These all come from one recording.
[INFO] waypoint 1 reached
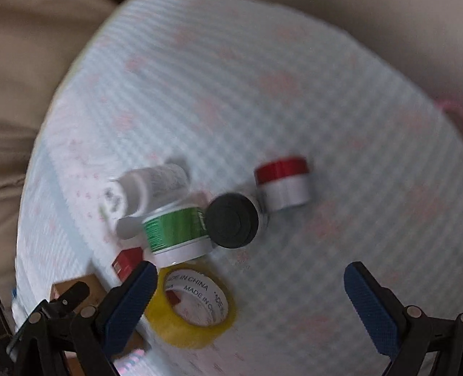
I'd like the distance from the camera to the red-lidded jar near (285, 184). The camera is separated from the red-lidded jar near (285, 184) by 18.2 cm.
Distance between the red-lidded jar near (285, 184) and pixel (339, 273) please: The vector from the red-lidded jar near (285, 184) to pixel (339, 273) has a length of 10.8 cm.
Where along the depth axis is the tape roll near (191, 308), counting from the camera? The z-distance from the camera to the tape roll near (191, 308) is 22.6 cm.
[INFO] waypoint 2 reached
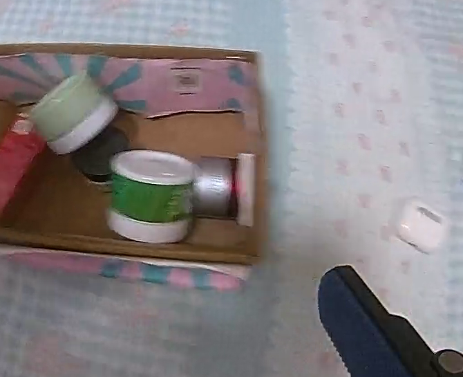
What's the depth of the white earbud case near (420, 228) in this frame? The camera sees the white earbud case near (420, 228) at a depth of 38.6 cm.
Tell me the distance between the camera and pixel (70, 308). In this image, the depth of pixel (70, 308) is roughly 34.7 cm.
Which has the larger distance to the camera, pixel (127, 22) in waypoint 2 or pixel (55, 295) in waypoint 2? Checking pixel (127, 22) in waypoint 2 against pixel (55, 295) in waypoint 2, the farther from the camera turns out to be pixel (127, 22) in waypoint 2.
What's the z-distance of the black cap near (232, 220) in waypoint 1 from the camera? Relative to the camera, the black cap near (232, 220) in waypoint 1 sits at a depth of 19.8 cm.
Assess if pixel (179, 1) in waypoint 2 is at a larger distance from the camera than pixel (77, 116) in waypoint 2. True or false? True.
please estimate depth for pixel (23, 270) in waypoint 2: Looking through the camera, pixel (23, 270) in waypoint 2 is about 35.3 cm away.
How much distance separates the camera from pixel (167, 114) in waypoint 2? The photo places pixel (167, 114) in waypoint 2 at a depth of 40.7 cm.
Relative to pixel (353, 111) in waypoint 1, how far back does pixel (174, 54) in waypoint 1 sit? The depth offset of pixel (174, 54) in waypoint 1 relative to pixel (353, 111) in waypoint 1 is 10.5 cm.
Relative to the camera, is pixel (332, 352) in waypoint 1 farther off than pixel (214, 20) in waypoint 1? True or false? False.
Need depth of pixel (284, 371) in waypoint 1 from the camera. The camera depth at pixel (284, 371) in waypoint 1 is 19.9 cm.
